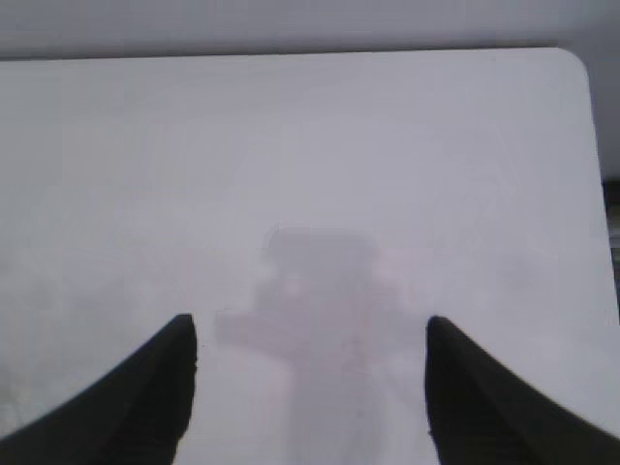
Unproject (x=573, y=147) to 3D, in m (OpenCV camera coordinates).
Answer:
(0.235, -0.067, 0.453)

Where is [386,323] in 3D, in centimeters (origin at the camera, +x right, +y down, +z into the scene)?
(6.3, 8.7, 42.8)

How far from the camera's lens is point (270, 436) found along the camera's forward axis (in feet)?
1.356

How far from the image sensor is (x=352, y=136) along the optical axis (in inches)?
17.92

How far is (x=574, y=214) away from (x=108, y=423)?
45.2 cm

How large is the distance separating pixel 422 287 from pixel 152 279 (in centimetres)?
23.5

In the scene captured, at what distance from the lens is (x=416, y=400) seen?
417 mm

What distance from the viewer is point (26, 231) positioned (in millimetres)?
442

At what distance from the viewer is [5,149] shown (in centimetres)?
45.3

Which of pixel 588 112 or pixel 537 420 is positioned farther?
pixel 588 112

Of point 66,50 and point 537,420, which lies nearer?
point 537,420

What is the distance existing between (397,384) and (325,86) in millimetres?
273

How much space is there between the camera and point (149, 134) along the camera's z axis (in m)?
0.454

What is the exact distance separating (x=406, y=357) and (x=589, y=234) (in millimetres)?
194

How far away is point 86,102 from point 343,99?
0.236 meters

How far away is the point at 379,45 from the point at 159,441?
45.1cm

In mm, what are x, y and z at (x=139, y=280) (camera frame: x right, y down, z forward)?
(-152, 51, 435)

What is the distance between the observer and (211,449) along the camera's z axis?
1.351 ft

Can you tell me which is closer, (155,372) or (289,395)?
(155,372)

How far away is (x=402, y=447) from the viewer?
0.411m

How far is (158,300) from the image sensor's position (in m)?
0.432
